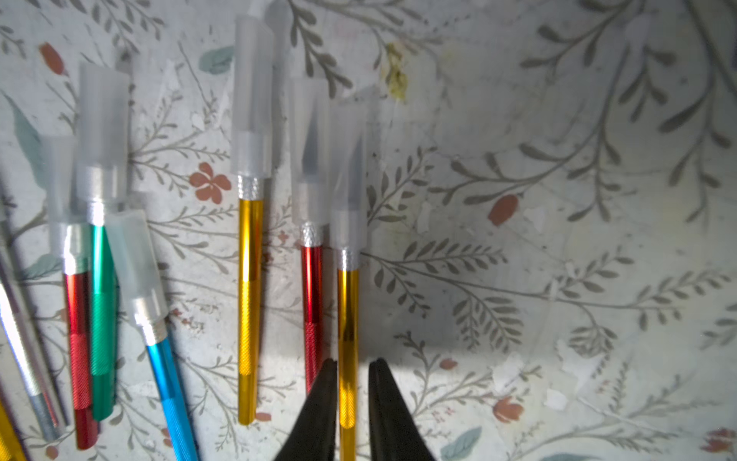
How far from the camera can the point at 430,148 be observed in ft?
0.272

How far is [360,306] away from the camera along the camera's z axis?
0.100 meters

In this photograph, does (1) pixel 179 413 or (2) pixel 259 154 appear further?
(1) pixel 179 413

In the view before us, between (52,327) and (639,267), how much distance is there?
0.236 m

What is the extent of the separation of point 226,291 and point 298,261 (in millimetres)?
33

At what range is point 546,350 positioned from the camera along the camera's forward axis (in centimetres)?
9.8

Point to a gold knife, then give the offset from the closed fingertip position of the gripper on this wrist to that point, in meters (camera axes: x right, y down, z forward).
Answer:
[349,311], offset (-0.004, -0.022, -0.002)

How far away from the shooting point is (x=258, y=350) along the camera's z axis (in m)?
0.109

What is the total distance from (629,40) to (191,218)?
147mm

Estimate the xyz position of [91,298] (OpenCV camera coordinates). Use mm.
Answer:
(-106, 27, 103)

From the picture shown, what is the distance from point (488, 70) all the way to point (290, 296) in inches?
3.84

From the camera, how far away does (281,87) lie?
3.23 inches

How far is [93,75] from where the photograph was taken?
8.1cm

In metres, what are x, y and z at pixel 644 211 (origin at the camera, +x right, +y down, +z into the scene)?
(0.092, -0.004, 0.082)

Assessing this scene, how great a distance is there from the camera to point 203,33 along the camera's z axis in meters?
0.080

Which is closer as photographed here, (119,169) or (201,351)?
(119,169)

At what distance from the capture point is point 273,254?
0.097 meters
